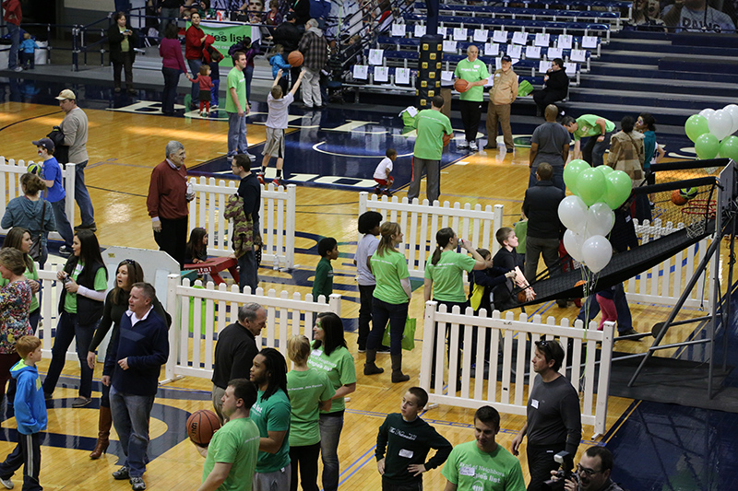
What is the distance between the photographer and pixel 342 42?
27.6m

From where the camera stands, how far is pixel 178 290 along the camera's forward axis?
9.25 m

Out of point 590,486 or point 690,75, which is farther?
point 690,75

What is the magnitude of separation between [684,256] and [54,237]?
8.47m

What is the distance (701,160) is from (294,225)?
5768 mm

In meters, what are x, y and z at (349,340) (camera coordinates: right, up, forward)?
(-0.20, -0.98, 10.45)

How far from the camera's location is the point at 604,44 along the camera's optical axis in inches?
1058

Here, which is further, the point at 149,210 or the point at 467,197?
the point at 467,197

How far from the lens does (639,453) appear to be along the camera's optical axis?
26.4 feet

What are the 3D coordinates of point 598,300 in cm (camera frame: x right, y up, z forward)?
(228, -55, 1010)

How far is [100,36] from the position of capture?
35.9 metres

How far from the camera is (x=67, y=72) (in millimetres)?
29109

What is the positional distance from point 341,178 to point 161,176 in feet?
23.2

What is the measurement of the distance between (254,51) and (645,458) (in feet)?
63.0

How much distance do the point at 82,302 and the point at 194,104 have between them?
1687cm

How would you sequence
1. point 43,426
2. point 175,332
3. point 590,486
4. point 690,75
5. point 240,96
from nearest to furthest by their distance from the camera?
point 590,486, point 43,426, point 175,332, point 240,96, point 690,75

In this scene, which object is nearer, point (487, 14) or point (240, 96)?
point (240, 96)

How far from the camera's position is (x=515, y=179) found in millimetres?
17891

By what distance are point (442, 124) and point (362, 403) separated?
6.79 m

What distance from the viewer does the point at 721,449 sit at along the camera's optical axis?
816 centimetres

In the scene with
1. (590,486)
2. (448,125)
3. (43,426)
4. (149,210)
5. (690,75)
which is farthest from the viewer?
(690,75)

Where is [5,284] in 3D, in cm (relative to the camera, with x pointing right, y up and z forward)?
(-282, -30, 788)

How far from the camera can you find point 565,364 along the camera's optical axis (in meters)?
8.57
